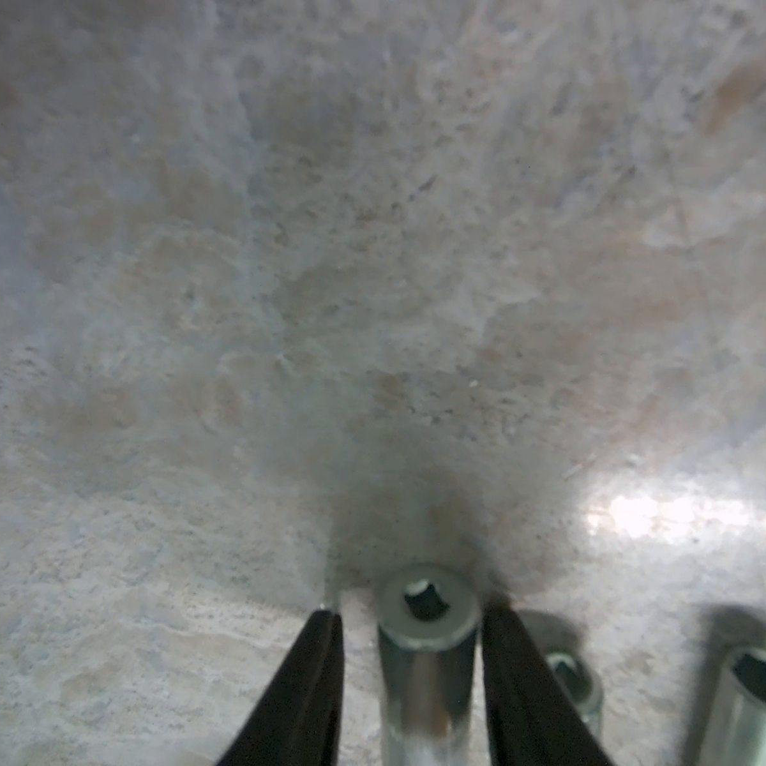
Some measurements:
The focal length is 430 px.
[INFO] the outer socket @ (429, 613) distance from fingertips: 16mm
